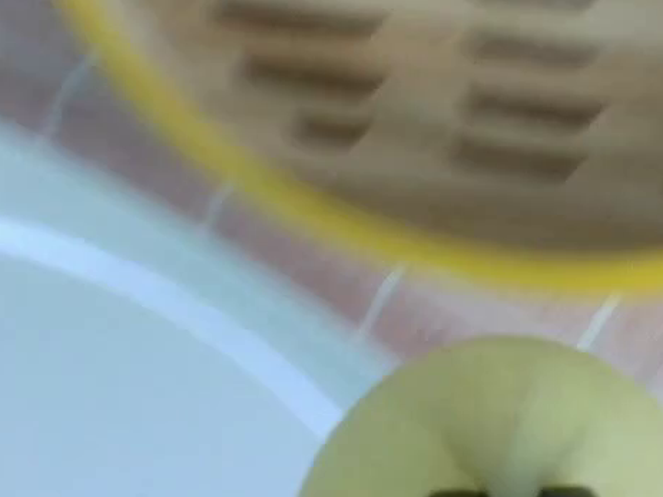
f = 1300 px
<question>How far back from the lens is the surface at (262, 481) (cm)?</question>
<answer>30.6 cm.</answer>
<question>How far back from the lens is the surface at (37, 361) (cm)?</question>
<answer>32.0 cm.</answer>
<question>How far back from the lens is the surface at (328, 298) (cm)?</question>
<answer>31.0 cm.</answer>
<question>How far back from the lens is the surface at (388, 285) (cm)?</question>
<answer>30.8 cm.</answer>
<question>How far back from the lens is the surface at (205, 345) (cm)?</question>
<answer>31.1 cm.</answer>
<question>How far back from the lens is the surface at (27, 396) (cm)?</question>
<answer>32.1 cm.</answer>
